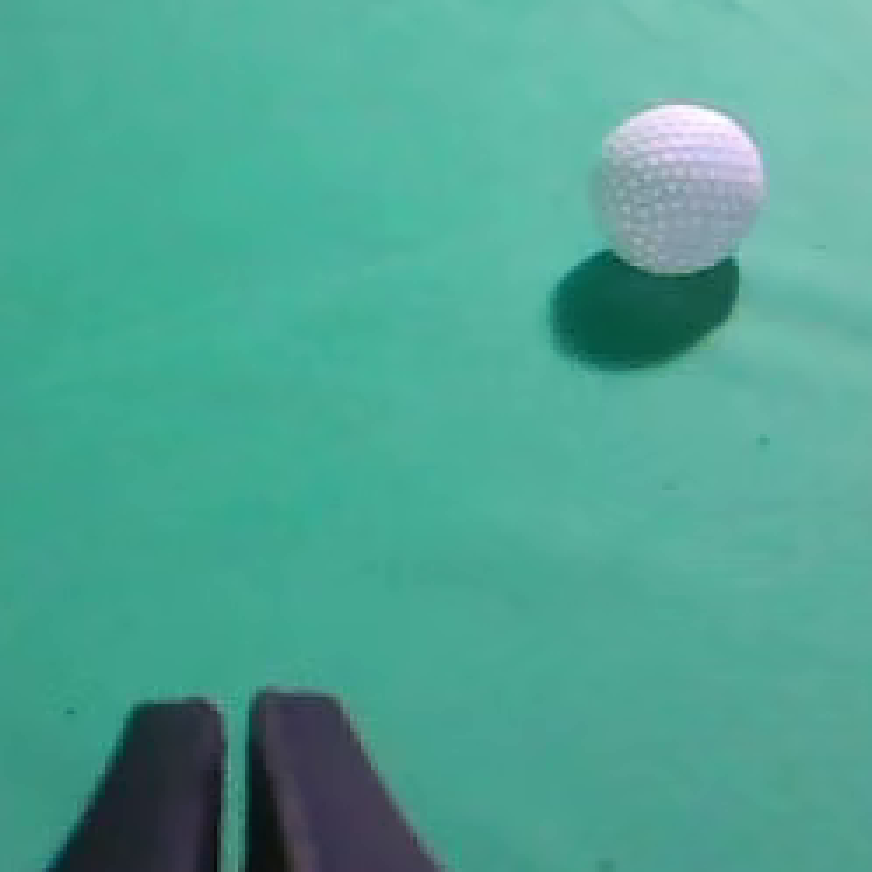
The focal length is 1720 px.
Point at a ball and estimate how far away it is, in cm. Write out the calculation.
Position in the image: (681, 169)
Endpoints: (597, 190), (765, 190)
Size in pixels = 765 - 597 = 168 px
True size ≈ 3.8 cm
Depth = focal length * true size / size in pixels = 1720 * 3.8 / 168 = 38.9 cm
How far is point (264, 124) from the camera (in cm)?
50.3
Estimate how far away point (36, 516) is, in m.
0.382
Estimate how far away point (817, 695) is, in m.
0.315
